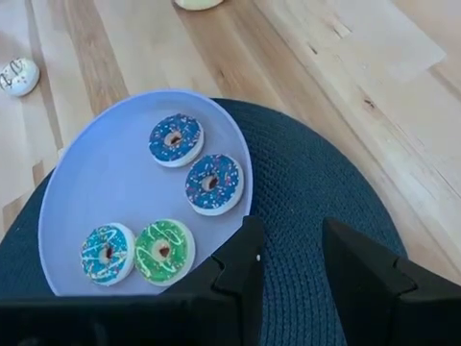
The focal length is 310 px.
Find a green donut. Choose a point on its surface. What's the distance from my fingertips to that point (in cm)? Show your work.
Where the fingertips would meet: pixel (293, 227), depth ≈ 10.9 cm
Green donut: pixel (165, 241), depth ≈ 23.5 cm
Forward = object depth - fingertip depth = 23.5 - 10.9 = 12.6 cm
Right of the fingertips ≈ -8.4 cm
Down from the fingertips ≈ 3.2 cm
Total distance = √(forward² + right² + down²) = √(12.6² + (-8.4)² + 3.2²) = 15.5 cm
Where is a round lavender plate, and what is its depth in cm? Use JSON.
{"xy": [110, 186], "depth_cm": 28.4}
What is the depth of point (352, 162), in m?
0.240
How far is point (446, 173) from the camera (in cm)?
21.9
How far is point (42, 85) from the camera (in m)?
0.378
